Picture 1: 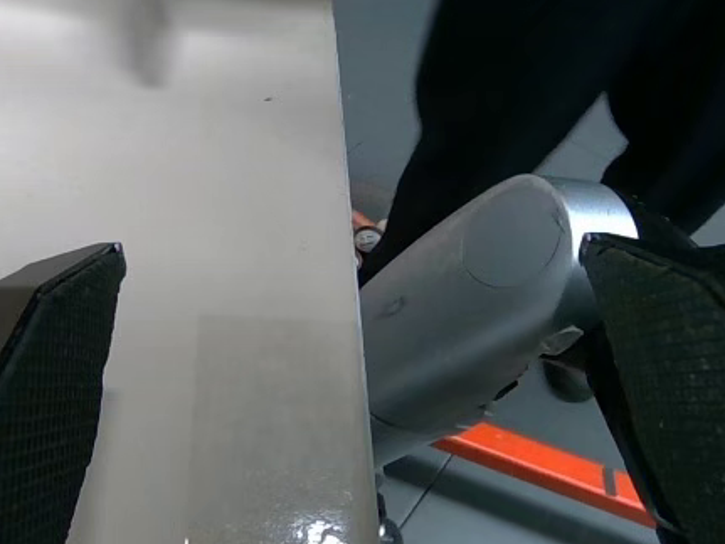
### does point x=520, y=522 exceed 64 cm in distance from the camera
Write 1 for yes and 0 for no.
1

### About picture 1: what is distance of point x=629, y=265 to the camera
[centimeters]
Approximately 9.4 cm.

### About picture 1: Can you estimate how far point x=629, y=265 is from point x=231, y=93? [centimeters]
Approximately 11.7 cm.

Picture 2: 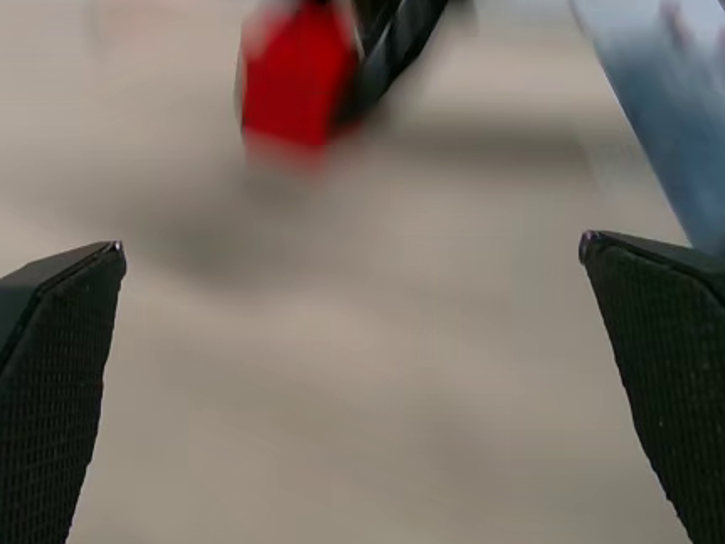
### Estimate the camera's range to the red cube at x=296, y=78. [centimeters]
Approximately 21.5 cm.

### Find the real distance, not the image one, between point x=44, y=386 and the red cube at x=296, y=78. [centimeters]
Approximately 16.6 cm.

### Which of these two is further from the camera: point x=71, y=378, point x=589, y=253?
Point x=589, y=253.

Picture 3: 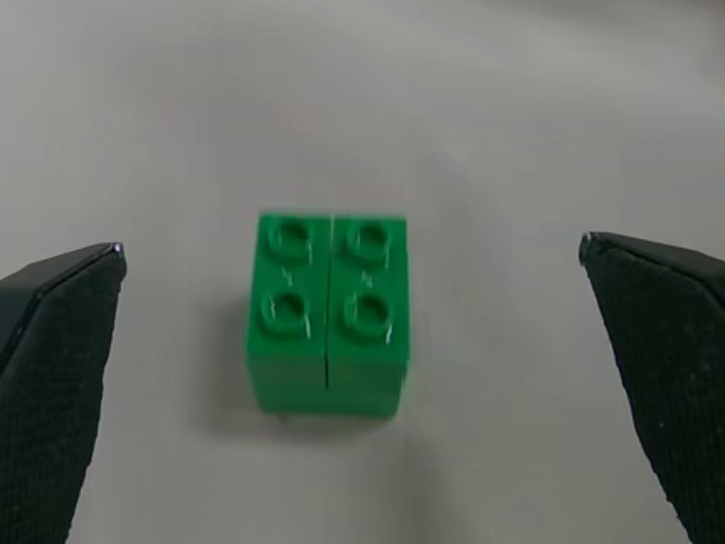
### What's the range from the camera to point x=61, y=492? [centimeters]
Approximately 7.3 cm.

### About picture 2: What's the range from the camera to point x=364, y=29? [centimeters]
Approximately 23.9 cm.

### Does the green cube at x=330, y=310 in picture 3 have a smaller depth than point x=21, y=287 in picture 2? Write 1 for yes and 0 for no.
0

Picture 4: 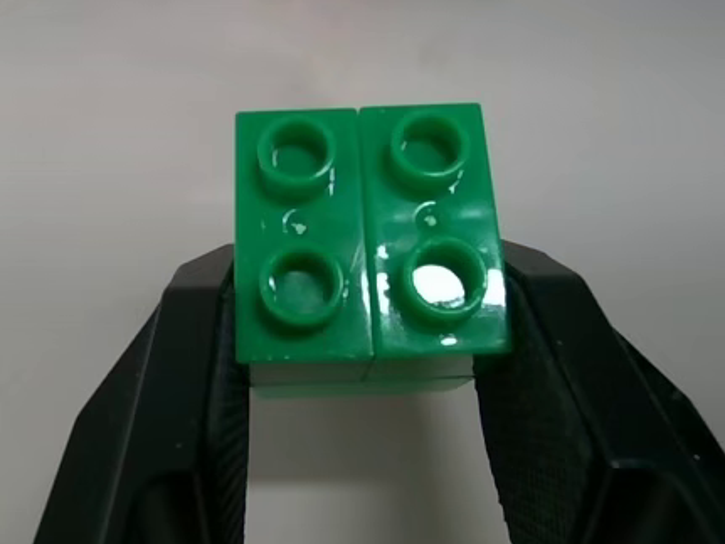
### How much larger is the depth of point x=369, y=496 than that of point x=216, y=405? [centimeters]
Approximately 3.0 cm.

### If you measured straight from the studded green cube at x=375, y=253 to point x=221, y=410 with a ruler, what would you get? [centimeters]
Approximately 2.6 cm.

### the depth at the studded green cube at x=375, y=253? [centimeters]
Approximately 8.0 cm.

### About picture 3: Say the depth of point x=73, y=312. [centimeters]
Approximately 7.7 cm.

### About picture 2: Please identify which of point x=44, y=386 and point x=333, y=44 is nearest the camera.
Point x=44, y=386.

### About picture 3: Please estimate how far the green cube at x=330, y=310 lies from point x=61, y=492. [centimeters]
Approximately 6.8 cm.

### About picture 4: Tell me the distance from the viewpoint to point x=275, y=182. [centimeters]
Approximately 7.8 cm.

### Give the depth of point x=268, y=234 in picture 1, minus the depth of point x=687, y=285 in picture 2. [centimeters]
6.6 cm.

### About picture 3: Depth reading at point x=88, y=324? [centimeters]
Approximately 8.3 cm.

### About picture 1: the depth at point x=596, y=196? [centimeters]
Approximately 31.2 cm.

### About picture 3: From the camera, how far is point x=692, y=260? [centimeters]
Approximately 8.5 cm.

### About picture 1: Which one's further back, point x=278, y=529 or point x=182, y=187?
Point x=182, y=187.

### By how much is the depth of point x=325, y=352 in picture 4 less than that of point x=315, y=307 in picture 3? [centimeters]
5.8 cm.

